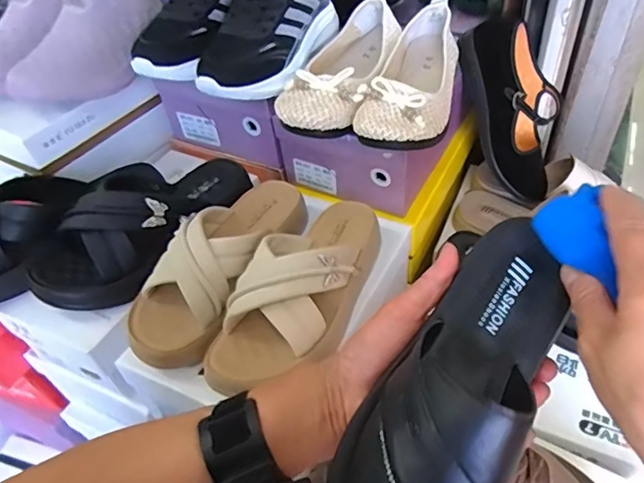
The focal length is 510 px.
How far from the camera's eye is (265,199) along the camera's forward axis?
1.979 ft

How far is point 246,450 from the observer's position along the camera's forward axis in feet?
1.013

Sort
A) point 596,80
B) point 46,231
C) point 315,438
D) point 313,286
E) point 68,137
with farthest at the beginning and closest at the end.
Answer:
point 596,80
point 68,137
point 46,231
point 313,286
point 315,438

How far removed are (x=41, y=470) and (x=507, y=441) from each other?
26.0 cm

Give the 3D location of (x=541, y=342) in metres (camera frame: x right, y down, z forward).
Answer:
(0.130, 0.060, 0.288)

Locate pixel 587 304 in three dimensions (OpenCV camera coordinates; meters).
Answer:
(0.143, 0.034, 0.258)

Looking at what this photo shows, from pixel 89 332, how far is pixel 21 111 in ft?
0.858

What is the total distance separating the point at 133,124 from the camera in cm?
68.7

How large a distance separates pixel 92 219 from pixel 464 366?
0.394 meters

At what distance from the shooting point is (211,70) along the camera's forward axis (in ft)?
1.862

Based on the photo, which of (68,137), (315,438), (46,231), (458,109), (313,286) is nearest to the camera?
(315,438)

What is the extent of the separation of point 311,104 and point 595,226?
1.138ft

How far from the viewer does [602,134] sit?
0.906m

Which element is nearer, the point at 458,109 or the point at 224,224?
the point at 224,224

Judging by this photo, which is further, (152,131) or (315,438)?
(152,131)

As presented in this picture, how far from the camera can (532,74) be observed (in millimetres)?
641

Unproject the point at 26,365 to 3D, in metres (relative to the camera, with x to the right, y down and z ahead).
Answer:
(-0.348, 0.148, 0.658)

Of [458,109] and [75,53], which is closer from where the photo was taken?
[75,53]

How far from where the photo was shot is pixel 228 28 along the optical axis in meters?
0.584

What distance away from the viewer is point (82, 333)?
0.545 meters

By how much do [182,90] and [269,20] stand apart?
0.454 feet

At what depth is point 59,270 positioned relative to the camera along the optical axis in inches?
21.68

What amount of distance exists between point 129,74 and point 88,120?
2.83 inches
